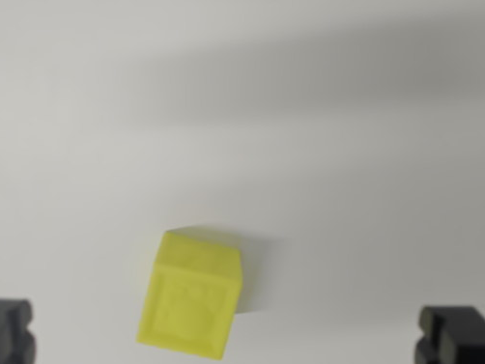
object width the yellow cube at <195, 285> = 53 millimeters
